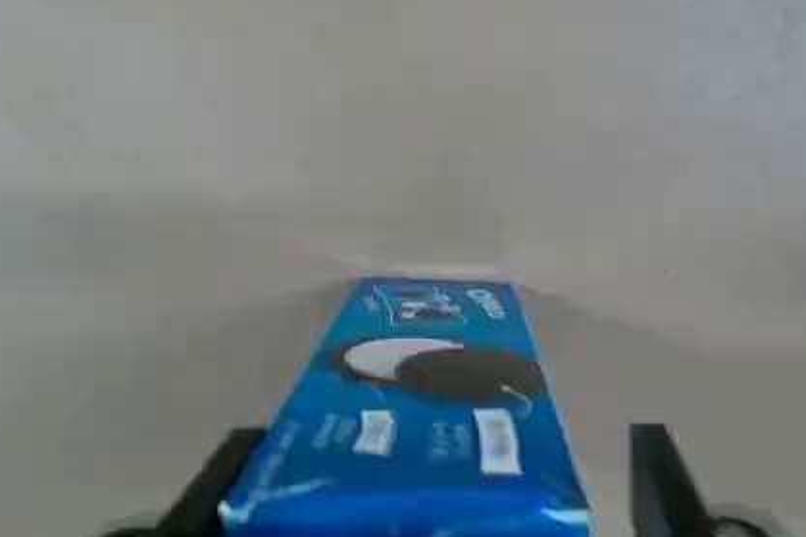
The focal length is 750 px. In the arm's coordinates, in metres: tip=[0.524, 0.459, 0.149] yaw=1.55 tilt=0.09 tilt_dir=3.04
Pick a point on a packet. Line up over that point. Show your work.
Packet: at (420, 466)
Spot straight below the gripper: (456, 441)
Offset right in the image ≈ -0.006 m
Offset up in the image ≈ 0.003 m
Image right, in the arm's axes = (cos(yaw), sin(yaw)) = (cos(1.55), sin(1.55)) = (0.021, 1.000)
Image up, in the arm's axes = (-sin(yaw), cos(yaw)) = (-1.000, 0.021)
Move = offset right · image right + offset up · image up = -0.006 · (0.021, 1.000) + 0.003 · (-1.000, 0.021) = (-0.003, -0.006) m
Goal = tip + move = (0.524, 0.459) + (-0.003, -0.006) = (0.521, 0.453) m
Length of the move = √((-0.003)² + (-0.006)²) = 0.007 m
Lined up to begin with (within 0.02 m)? 0.007 < 0.02, so yes
